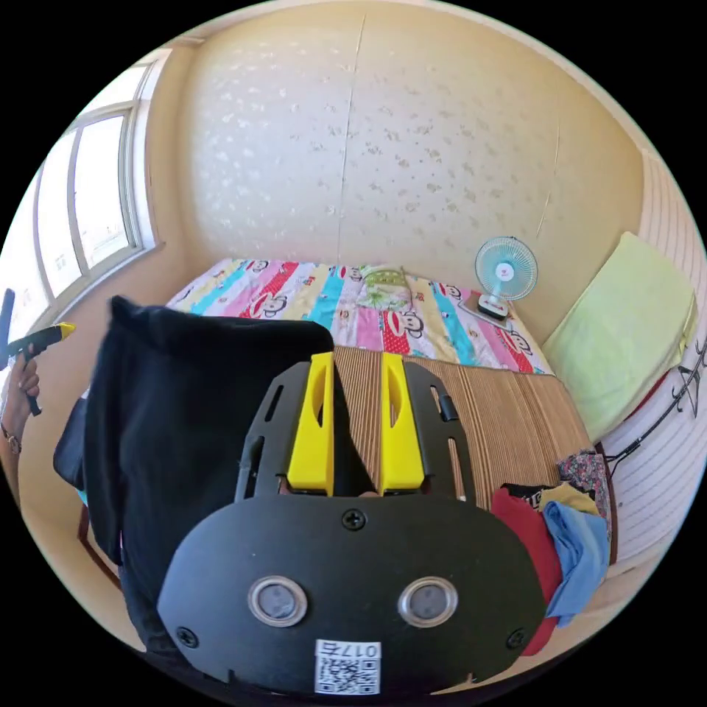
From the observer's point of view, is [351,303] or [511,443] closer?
[511,443]

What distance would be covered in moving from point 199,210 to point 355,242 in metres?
1.356

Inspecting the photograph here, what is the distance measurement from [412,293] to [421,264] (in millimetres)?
309

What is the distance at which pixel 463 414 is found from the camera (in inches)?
26.23

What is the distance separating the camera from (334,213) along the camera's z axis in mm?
1186

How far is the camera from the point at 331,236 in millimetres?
1297

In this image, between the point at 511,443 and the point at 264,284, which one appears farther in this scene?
the point at 264,284

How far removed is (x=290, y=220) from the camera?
1.228m

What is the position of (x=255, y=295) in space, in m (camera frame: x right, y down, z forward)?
(-0.579, -0.378, 1.082)

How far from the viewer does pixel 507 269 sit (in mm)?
988

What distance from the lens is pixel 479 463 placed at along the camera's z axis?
21.50 inches

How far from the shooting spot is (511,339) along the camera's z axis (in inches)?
41.34

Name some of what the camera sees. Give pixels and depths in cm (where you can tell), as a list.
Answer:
- small fan [504,272]: 101.4 cm
- shirt [191,412]
- striped cartoon bed sheet [353,294]: 118.3 cm
- bamboo mat [479,412]: 68.2 cm
- green pillow [626,324]

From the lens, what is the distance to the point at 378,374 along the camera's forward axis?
30.58 inches

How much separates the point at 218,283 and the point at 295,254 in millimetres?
605

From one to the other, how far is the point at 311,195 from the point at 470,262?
122.4 centimetres

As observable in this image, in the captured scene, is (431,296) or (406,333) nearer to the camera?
(406,333)

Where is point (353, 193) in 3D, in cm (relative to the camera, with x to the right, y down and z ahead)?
(-1.3, -108.2, 107.8)
